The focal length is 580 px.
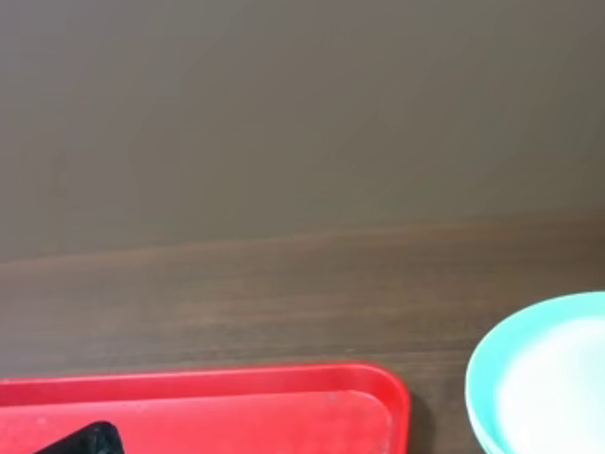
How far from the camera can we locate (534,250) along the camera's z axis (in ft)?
1.66

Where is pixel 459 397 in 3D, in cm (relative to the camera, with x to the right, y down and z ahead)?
(10.1, 10.9, 35.6)

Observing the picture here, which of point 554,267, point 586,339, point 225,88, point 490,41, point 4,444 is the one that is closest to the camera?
point 586,339

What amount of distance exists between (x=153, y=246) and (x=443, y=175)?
342 millimetres

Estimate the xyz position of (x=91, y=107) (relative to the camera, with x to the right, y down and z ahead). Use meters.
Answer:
(-0.216, -0.125, 0.654)

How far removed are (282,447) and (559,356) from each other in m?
0.18

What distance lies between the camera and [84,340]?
1.748ft

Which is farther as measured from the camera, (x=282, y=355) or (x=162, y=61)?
(x=162, y=61)

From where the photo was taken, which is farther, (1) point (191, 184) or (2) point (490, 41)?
(1) point (191, 184)

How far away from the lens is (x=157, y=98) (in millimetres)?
630

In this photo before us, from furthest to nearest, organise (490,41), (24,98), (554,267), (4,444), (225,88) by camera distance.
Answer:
(24,98), (225,88), (490,41), (554,267), (4,444)

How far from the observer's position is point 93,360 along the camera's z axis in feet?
1.65

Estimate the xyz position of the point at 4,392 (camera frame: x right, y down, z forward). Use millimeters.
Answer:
(-216, 123, 466)

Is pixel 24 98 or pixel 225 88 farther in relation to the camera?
pixel 24 98

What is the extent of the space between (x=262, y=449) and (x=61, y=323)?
0.973ft

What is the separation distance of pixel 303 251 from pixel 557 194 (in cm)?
27.0

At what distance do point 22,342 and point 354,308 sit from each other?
0.30m

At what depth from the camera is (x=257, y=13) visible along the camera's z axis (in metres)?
0.57

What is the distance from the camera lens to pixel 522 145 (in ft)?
1.81

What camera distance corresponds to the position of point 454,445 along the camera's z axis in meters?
0.32

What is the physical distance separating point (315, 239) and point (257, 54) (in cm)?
19.6

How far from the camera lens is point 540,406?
318 millimetres

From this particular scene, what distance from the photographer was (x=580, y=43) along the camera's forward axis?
19.60 inches
